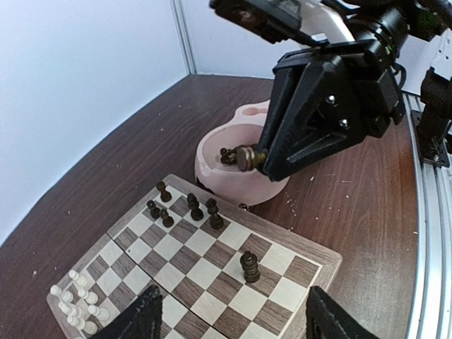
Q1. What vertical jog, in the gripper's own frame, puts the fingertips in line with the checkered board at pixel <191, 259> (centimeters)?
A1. 11.4 cm down

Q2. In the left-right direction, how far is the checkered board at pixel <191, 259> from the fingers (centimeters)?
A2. 5.2 cm left

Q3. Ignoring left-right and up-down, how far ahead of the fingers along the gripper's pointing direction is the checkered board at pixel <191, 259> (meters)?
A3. 0.141 m

